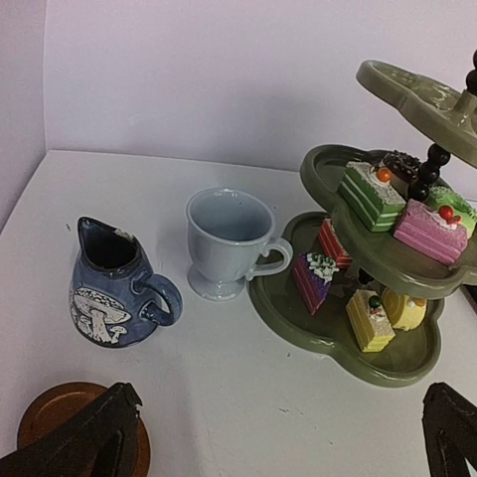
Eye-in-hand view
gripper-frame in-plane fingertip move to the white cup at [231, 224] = 2in to the left, 2in down
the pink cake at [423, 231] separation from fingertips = 9in
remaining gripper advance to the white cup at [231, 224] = 10in
